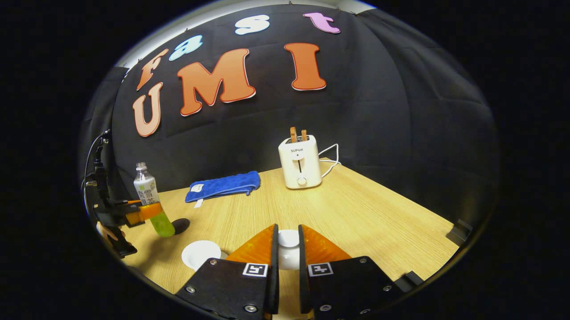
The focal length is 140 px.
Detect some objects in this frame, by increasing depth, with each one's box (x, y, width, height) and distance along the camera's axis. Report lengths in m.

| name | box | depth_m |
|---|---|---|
| white toaster | [278, 135, 44, 54] | 0.432 |
| orange letter | [177, 49, 79, 67] | 0.485 |
| blue towel | [185, 171, 76, 32] | 0.546 |
| orange letter | [284, 43, 42, 48] | 0.552 |

